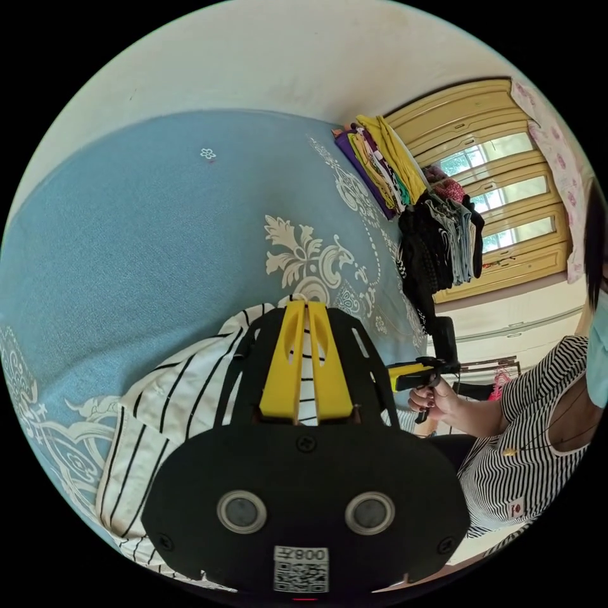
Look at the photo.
<question>Estimate depth: point (x=332, y=300). Measure in mm. Use a full sentence.</question>
<answer>The distance from the camera to point (x=332, y=300) comes out to 257 mm.</answer>
<question>Is it point (x=299, y=237) or point (x=460, y=348) that's farther from the camera? Use a full sentence.</question>
<answer>In terms of distance to the camera, between point (x=299, y=237) and point (x=460, y=348) the larger belongs to point (x=460, y=348).</answer>
<question>Quick one: depth of point (x=285, y=398), in mm? Use a full sentence.</question>
<answer>Measured from the camera, point (x=285, y=398) is 66 mm away.</answer>
<question>Work out which of point (x=265, y=409) and point (x=379, y=235) is closer to the camera. Use a full sentence.</question>
<answer>Of the two, point (x=265, y=409) and point (x=379, y=235), the one nearest the camera is point (x=265, y=409).</answer>
<question>does point (x=354, y=354) sit further than 160 mm away from the lens
(yes/no)</question>
<answer>No</answer>
